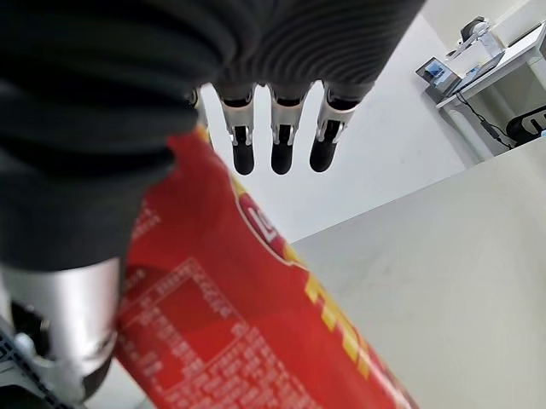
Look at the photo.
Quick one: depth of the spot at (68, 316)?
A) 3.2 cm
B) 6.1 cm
B)
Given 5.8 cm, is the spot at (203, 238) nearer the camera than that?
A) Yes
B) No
B)
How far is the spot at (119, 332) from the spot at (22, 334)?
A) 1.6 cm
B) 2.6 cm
B)
